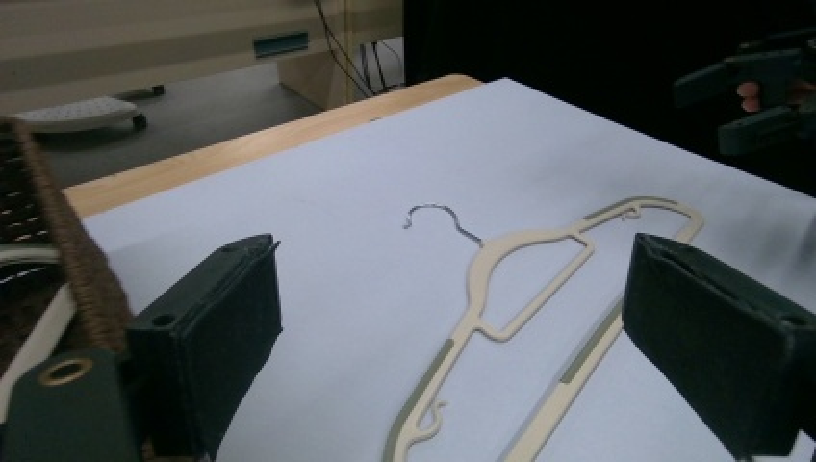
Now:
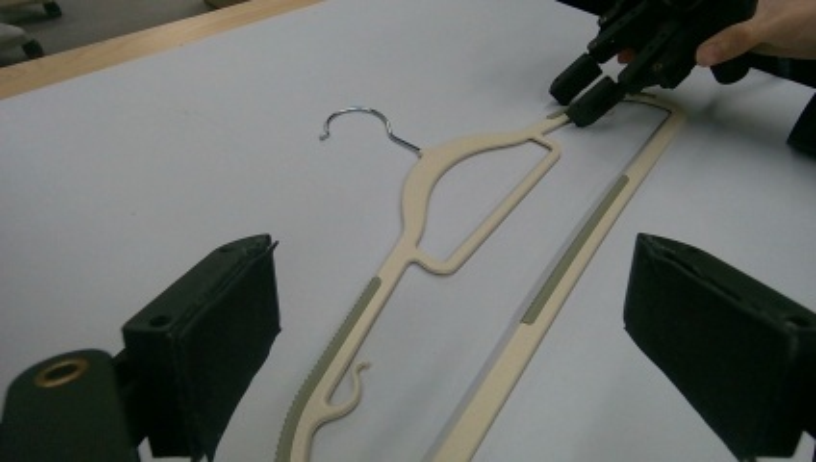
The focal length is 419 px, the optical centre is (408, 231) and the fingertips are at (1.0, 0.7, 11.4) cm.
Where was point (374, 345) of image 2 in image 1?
[449, 390]
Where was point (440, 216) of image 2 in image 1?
[498, 295]
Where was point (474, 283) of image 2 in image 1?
[524, 349]
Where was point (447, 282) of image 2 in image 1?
[503, 347]
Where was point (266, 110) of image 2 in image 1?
[362, 202]
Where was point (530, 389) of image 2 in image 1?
[566, 433]
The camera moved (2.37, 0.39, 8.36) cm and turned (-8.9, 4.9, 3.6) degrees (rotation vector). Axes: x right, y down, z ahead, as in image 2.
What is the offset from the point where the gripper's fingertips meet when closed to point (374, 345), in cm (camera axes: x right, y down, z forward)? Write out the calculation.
Same point in image 1: (449, 390)
Lens distortion: small
Corrected for the turn = (449, 390) rotated by (8.9, -4.9, -3.6) degrees = (419, 317)
Parallax in x = 419 - 374 = 45 px
Pixels from centre = 419 - 408 = 11 px
Depth = (focal length * move right - pixels from centre * move ahead) / parallax = (419 * 2.37 - 11 * 8.36) / 45 = (993.03 - 91.96) / 45 = 901.07 / 45 = 20.0 cm
Right of the camera = (x - centre x) * depth / focal length = (374 - 408) * 20.0 / 419 = -1.6 cm
Down from the camera = (y - centre y) * depth / focal length = (345 - 231) * 20.0 / 419 = 5.4 cm
Offset = (right, down, depth) - fingertips = (-1.6, 5.4, 20.0) - (1.0, 0.7, 11.4) = (-2.6, 4.7, 8.6) cm
Between the fingers? no
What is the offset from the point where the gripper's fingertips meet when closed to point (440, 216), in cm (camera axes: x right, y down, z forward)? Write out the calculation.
Same point in image 1: (498, 295)
Lens distortion: small
Corrected for the turn = (498, 295) rotated by (8.9, -4.9, -3.6) degrees = (462, 224)
Parallax in x = 462 - 440 = 22 px
Pixels from centre = 462 - 408 = 54 px
Depth = (focal length * move right - pixels from centre * move ahead) / parallax = (419 * 2.37 - 54 * 8.36) / 22 = (993.03 - 451.44) / 22 = 541.59 / 22 = 24.6 cm
Right of the camera = (x - centre x) * depth / focal length = (440 - 408) * 24.6 / 419 = 1.9 cm
Down from the camera = (y - centre y) * depth / focal length = (216 - 231) * 24.6 / 419 = -0.9 cm
Offset = (right, down, depth) - fingertips = (1.9, -0.9, 24.6) - (1.0, 0.7, 11.4) = (0.9, -1.6, 13.2) cm
Between the fingers? no
